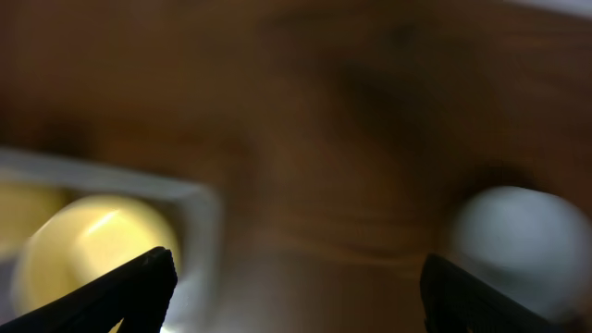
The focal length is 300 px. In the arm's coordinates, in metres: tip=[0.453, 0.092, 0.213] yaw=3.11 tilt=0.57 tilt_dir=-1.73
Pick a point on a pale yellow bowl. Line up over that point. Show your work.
Pale yellow bowl: pixel (107, 228)
Going straight down, the gripper lands at: (276, 227)
Gap right in the picture ≈ -0.173 m
Gap up in the picture ≈ -0.001 m
Picture right, in the arm's axes = (cos(yaw), sin(yaw)) = (cos(3.11), sin(3.11)) = (-1.000, 0.032)
Picture up, in the arm's axes = (-sin(yaw), cos(yaw)) = (-0.032, -1.000)
Move = gap right × picture right + gap up × picture up = -0.173 × (-1.000, 0.032) + (-0.001) × (-0.032, -1.000) = (0.173, -0.005) m
Target = tip + move = (0.453, 0.092) + (0.173, -0.005) = (0.626, 0.087) m
Distance to move = √(0.173² + (-0.005)²) = 0.173 m
Lined up to begin with (within 0.02 m)? 0.173 ≥ 0.02, so no
